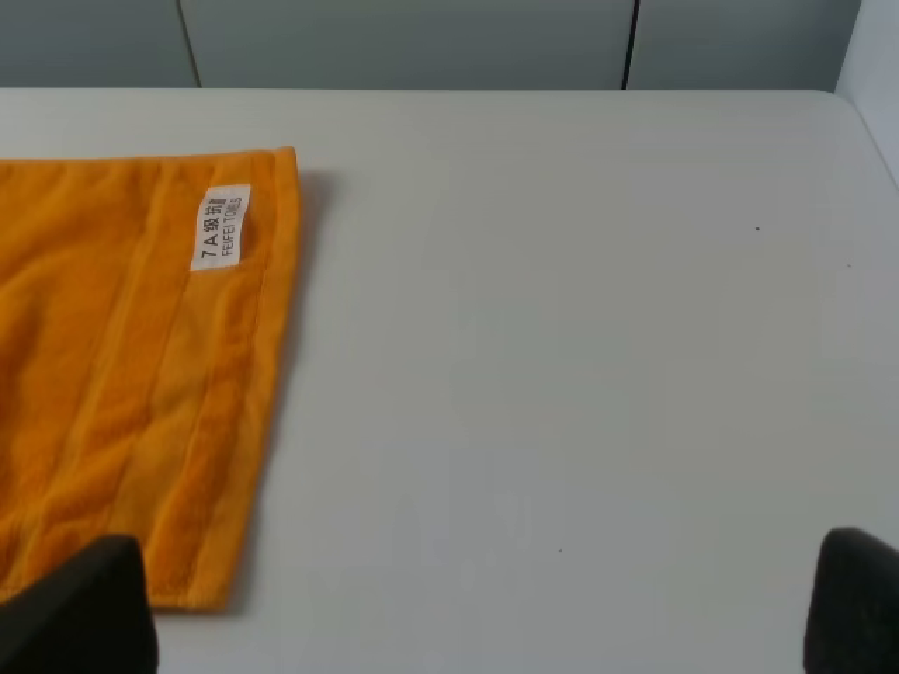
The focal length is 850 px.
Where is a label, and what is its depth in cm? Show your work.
Position in the image: (219, 226)
Edges: (198, 224), (242, 230)
Size in pixels = sqrt((242 - 198)**2 + (230 - 224)**2) = 44 px
True size ~ 2.7 cm
Distance = focal length * true size / size in pixels = 850 * 2.7 / 44 = 52.2 cm
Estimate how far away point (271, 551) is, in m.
0.39
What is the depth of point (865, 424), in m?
0.45
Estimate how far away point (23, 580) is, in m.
0.37
